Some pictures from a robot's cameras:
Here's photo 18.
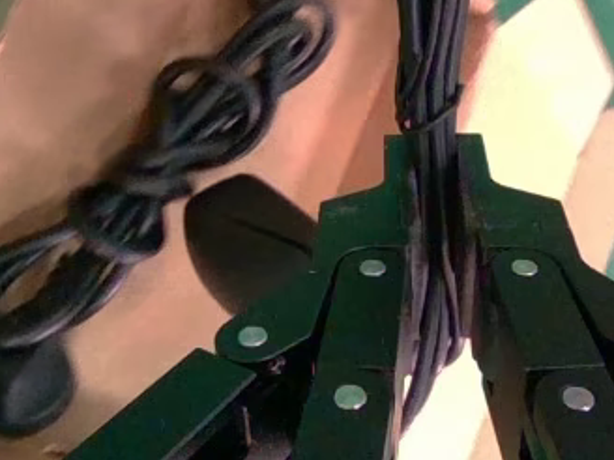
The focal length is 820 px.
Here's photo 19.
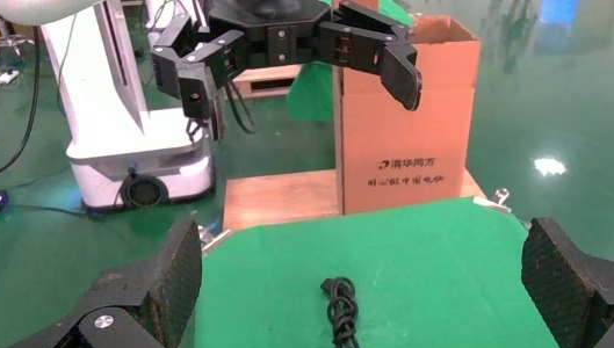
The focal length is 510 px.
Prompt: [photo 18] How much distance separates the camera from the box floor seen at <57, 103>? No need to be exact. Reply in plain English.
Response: The depth is 11 inches.

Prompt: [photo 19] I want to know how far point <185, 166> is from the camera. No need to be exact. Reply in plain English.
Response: Depth: 96 inches.

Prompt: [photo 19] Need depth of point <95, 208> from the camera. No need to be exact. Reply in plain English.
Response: 97 inches from the camera.

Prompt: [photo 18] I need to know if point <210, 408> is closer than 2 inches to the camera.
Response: No

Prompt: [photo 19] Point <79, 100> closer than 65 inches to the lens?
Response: No

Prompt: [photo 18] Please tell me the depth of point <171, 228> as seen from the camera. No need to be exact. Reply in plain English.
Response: Its depth is about 13 inches.

